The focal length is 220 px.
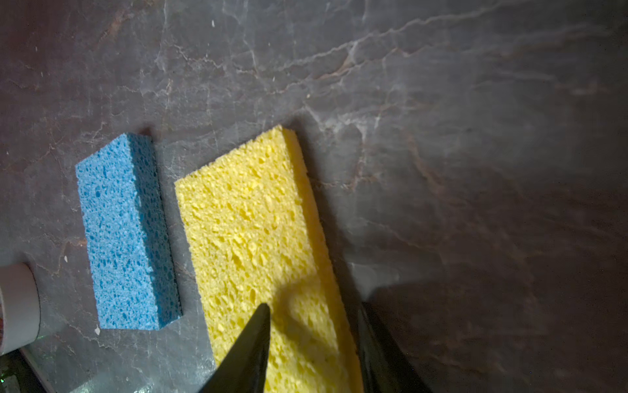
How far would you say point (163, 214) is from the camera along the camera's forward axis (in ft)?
0.51

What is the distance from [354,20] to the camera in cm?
9.5

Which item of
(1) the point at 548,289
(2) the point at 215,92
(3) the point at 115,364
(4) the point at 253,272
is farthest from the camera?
(3) the point at 115,364

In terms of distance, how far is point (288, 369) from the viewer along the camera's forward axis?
0.10 m

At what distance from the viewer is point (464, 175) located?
0.08 metres

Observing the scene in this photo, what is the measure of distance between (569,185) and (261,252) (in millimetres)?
112

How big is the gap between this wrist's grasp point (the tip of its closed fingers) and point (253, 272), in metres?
0.03

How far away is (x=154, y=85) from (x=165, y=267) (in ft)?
0.38

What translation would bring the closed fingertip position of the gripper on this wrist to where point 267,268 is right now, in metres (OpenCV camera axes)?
(-0.018, -0.018, 0.005)

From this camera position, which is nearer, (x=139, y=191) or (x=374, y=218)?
(x=374, y=218)

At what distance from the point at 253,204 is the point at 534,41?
0.380ft

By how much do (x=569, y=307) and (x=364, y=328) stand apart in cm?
6.5

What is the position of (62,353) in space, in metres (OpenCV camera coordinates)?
(-0.260, 0.161, 0.232)

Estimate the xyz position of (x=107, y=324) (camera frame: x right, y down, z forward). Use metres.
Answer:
(-0.149, 0.092, 0.162)

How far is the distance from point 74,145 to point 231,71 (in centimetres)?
19.7

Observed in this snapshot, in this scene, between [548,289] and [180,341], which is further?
[180,341]

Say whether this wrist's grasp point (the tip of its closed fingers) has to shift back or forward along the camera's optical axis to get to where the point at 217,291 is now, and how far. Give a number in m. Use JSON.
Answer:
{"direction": "forward", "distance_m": 0.018}

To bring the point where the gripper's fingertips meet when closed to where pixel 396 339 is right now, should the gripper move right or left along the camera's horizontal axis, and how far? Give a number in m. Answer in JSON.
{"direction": "right", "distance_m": 0.038}

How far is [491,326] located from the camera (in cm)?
7.9

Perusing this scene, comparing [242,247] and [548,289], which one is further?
[242,247]

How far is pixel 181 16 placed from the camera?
140mm

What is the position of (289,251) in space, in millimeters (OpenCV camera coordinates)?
(-9, 24, 95)

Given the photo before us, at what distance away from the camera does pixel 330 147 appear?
10.2 centimetres

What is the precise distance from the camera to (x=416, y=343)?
89mm

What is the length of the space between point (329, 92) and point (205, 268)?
0.10 meters

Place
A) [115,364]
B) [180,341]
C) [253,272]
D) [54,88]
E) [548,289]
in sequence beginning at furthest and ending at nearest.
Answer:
1. [54,88]
2. [115,364]
3. [180,341]
4. [253,272]
5. [548,289]

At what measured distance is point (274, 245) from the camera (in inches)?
3.85
